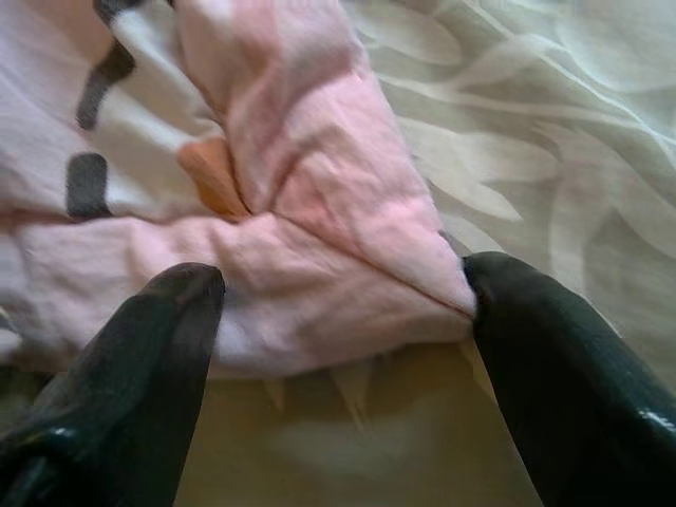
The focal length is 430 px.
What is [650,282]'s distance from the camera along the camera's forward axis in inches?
3.98

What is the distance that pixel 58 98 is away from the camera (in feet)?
0.37

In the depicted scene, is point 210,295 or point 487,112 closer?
point 210,295

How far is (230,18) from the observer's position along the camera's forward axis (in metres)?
0.10

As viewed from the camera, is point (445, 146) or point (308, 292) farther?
point (445, 146)

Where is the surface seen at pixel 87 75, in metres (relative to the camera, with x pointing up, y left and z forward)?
(0.048, 0.068, 0.114)

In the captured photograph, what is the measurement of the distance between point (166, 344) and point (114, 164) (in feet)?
0.23

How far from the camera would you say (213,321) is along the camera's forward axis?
9.3 centimetres

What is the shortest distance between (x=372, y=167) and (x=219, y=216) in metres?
0.04

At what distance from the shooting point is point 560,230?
106 millimetres

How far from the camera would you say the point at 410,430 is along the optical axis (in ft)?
0.34

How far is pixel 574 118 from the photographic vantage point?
0.365 ft

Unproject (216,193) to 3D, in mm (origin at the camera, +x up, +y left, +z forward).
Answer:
(14, 30, 106)

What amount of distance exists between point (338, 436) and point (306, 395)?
13 millimetres

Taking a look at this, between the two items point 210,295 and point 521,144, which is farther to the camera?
point 521,144

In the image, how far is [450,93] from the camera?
4.62 inches

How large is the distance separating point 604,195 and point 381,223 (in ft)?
0.20

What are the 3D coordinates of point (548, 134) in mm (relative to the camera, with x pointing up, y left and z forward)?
(31, -57, 111)

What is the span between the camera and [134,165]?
11.2 centimetres

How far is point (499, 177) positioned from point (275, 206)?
59 millimetres

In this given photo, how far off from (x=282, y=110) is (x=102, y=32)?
0.186 ft
